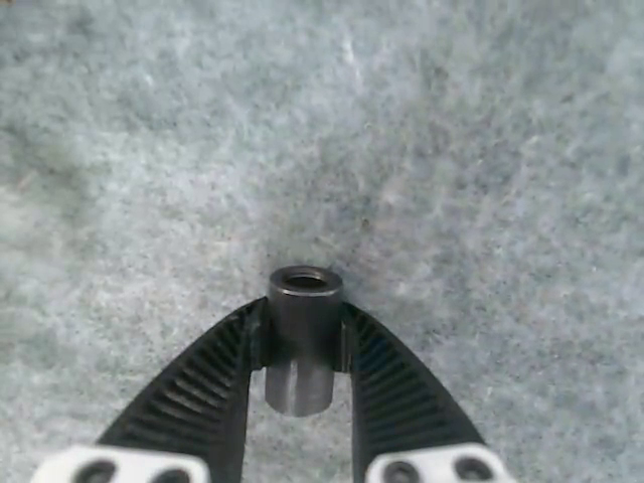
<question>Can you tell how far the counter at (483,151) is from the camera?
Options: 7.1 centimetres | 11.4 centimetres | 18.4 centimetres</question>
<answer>11.4 centimetres</answer>
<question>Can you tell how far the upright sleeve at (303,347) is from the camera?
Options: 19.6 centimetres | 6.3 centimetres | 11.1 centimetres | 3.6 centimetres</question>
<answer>11.1 centimetres</answer>
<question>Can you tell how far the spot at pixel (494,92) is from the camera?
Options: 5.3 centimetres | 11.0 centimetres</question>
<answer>11.0 centimetres</answer>
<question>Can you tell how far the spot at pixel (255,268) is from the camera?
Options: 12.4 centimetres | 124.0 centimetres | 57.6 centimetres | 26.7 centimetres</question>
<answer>12.4 centimetres</answer>
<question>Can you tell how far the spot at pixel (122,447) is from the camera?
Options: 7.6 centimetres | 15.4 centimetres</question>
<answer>7.6 centimetres</answer>
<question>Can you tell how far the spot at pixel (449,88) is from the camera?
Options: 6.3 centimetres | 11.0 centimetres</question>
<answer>11.0 centimetres</answer>
